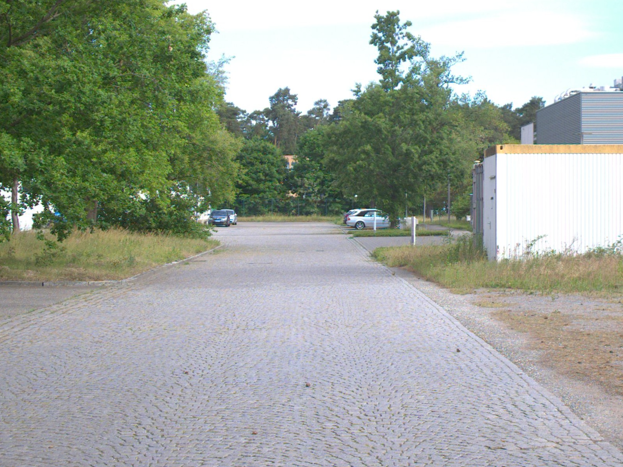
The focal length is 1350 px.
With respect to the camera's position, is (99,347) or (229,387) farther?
(99,347)

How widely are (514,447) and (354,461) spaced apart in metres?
1.13

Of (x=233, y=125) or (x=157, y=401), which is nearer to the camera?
(x=157, y=401)

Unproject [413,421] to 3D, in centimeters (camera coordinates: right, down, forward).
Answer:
(72, 132, 954)

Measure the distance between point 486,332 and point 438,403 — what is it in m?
6.02

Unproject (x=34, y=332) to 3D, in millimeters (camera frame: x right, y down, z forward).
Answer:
(-3504, 1240, 17144)

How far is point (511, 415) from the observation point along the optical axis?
9.82 m

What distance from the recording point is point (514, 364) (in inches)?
507

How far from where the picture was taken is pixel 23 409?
10408 millimetres

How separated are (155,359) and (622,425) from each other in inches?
217

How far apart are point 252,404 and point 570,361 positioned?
4049mm

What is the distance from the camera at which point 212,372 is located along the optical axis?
12400 mm

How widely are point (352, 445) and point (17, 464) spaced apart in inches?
82.4

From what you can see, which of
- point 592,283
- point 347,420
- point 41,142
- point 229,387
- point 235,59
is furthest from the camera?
point 235,59

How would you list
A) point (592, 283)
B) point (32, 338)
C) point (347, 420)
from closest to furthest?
point (347, 420), point (32, 338), point (592, 283)

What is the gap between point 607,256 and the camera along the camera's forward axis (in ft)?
86.3

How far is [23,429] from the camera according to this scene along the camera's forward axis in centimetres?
946

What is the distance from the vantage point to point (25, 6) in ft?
99.6

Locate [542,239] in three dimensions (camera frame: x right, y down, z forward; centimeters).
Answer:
(487, 13, 2842)

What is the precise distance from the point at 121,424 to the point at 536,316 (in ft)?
33.9

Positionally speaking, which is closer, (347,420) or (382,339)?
(347,420)

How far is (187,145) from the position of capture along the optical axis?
4686cm

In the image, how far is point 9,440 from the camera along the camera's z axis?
9.10 metres
